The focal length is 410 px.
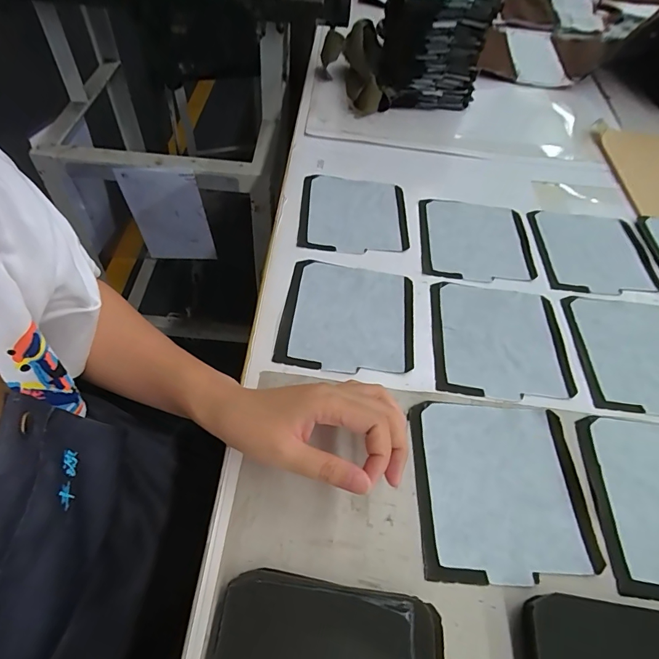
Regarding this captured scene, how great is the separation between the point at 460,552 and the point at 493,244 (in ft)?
1.12

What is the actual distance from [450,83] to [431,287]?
37.3 centimetres

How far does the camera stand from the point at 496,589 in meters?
0.27

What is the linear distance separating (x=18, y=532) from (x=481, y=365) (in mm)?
369

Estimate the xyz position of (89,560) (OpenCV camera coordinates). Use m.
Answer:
(-0.178, 0.172, 0.281)

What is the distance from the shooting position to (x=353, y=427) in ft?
0.87

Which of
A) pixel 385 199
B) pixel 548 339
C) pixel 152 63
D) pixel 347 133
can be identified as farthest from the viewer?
pixel 152 63

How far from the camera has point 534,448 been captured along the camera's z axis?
338 mm

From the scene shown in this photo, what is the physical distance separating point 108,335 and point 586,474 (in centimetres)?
40.6

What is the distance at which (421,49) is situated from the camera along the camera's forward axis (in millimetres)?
592

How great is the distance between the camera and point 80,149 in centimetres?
69.6

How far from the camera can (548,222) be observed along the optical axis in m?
0.52

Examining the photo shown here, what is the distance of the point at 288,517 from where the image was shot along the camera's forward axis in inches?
11.21

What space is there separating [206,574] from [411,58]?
68.5 cm

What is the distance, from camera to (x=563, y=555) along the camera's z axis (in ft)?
0.95

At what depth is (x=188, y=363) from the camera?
0.32 metres

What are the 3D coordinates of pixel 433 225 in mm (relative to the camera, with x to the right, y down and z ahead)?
(124, -124, 506)

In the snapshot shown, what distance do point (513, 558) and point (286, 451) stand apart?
0.18 m

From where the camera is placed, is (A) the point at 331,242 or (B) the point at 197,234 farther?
(B) the point at 197,234

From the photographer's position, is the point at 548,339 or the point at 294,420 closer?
the point at 294,420

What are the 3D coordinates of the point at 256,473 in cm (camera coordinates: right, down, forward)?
(-5.6, 11.0, 30.1)

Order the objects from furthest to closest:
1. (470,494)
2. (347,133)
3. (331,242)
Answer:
(347,133), (331,242), (470,494)

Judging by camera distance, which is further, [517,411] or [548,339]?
[548,339]
